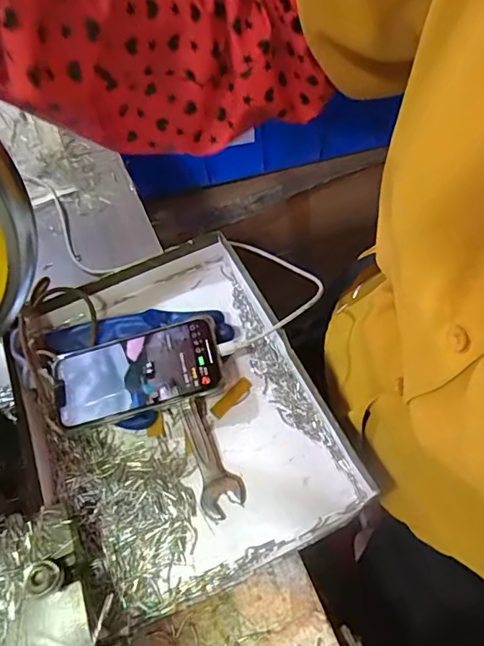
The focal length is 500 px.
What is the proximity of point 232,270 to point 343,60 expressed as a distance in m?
0.246

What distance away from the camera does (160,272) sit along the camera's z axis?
0.514 m

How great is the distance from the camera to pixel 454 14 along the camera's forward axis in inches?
9.08

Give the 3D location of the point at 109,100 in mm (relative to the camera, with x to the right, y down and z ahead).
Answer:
(-83, -139, 310)

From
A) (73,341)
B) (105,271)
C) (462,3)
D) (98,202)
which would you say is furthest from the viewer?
(98,202)

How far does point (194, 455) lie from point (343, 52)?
0.313 metres

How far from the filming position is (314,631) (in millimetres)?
345

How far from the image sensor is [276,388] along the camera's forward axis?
0.441m

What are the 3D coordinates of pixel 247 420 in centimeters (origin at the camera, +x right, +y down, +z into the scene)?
(0.5, 8.4, 42.7)

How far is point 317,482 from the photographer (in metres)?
0.396

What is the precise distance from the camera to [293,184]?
0.955 meters

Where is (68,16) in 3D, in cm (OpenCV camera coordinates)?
(-8.4, -14.9, 24.1)

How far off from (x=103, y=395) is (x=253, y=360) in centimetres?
13.7

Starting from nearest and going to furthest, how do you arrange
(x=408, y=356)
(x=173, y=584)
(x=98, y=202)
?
(x=408, y=356)
(x=173, y=584)
(x=98, y=202)

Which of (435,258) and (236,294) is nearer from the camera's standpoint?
(435,258)

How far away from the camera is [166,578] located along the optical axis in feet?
1.202

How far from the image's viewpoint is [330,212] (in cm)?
106.2

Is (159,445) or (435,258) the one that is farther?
(159,445)

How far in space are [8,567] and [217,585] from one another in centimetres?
14.3

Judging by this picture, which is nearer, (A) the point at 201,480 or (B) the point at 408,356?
(B) the point at 408,356

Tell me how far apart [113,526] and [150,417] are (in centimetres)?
9.0

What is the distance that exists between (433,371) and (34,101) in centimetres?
24.5

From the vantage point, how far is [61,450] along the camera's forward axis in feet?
1.393
